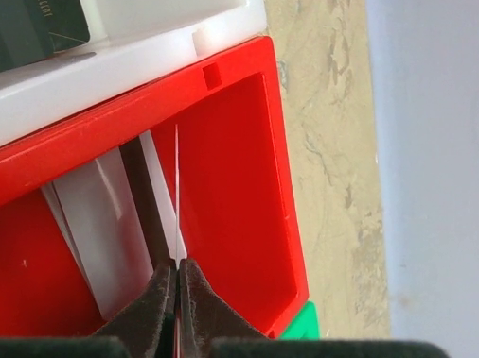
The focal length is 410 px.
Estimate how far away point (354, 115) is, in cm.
37.2
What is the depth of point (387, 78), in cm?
40.4
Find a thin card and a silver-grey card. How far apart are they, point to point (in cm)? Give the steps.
Thin card: pixel (177, 202), depth ~ 20.9 cm
Silver-grey card: pixel (99, 226), depth ~ 18.9 cm
Offset across the image ~ 3.7 cm
Depth offset = 20.9 - 18.9 = 2.0 cm
Distance = sqrt(offset across the image**2 + depth offset**2) = sqrt(3.7**2 + 2.0**2) = 4.2 cm
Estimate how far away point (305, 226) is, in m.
0.340
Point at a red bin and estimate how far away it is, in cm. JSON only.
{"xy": [227, 117], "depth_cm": 16.1}
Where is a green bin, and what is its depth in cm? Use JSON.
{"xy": [299, 326], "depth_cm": 19.0}
